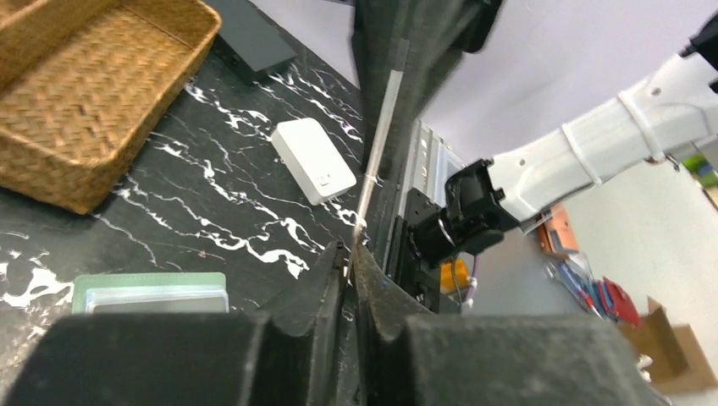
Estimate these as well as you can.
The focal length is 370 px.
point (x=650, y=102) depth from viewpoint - 0.305 m.
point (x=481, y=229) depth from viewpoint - 0.409 m.
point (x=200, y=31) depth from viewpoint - 0.408 m.
